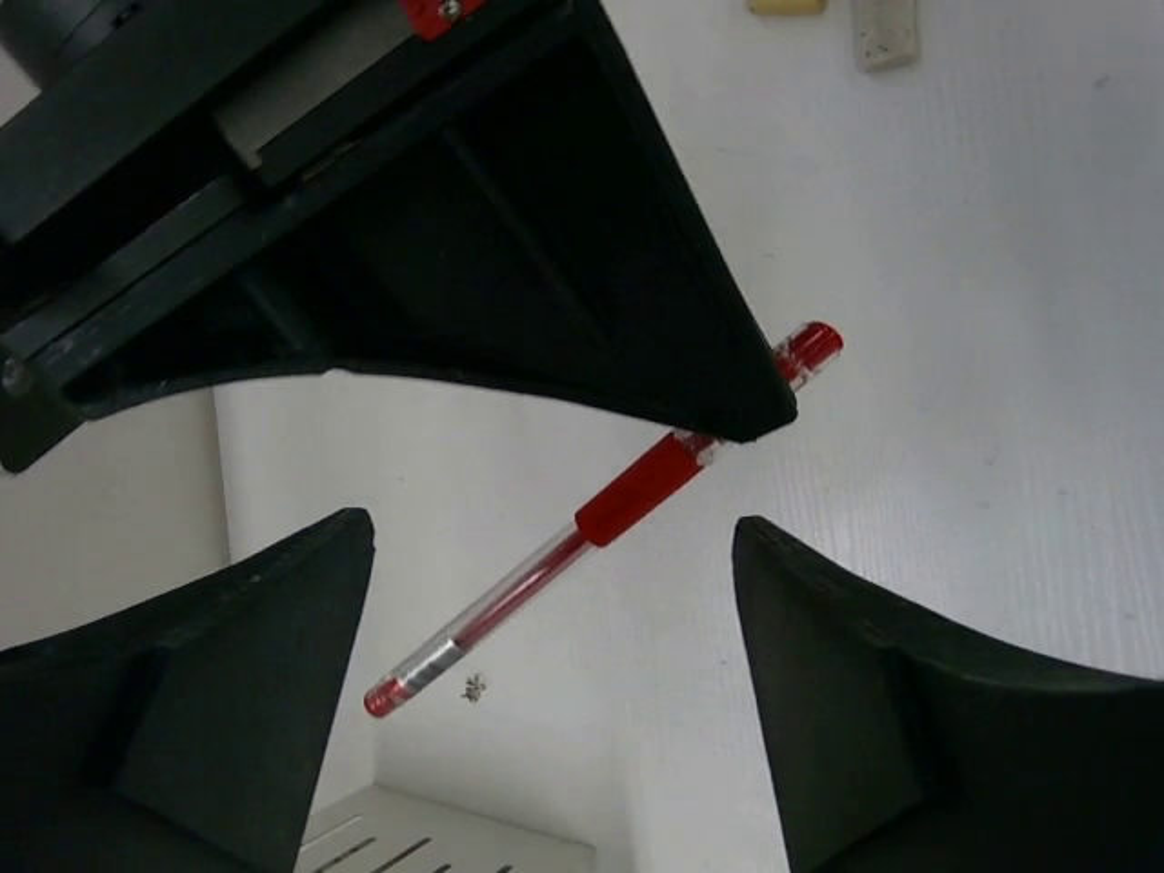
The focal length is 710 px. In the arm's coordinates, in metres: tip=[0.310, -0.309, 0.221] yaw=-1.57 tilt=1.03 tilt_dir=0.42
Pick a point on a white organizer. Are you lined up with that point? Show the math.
White organizer: pixel (377, 832)
Where the gripper would land if lowered straight down: (570, 525)
Gap right in the image ≈ -0.250 m
Gap up in the image ≈ -0.211 m
Image right, in the arm's axes = (cos(yaw), sin(yaw)) = (cos(-1.57), sin(-1.57)) = (0.001, -1.000)
Image up, in the arm's axes = (-sin(yaw), cos(yaw)) = (1.000, 0.001)
Move = gap right * image right + gap up * image up = -0.250 * (0.001, -1.000) + (-0.211) * (1.000, 0.001) = (-0.211, 0.250) m
Goal = tip + move = (0.310, -0.309) + (-0.211, 0.250) = (0.099, -0.059) m
Length of the move = sqrt((-0.211)^2 + 0.250^2) = 0.327 m
Lined up (within 0.02 m)? 0.327 >= 0.02, so no
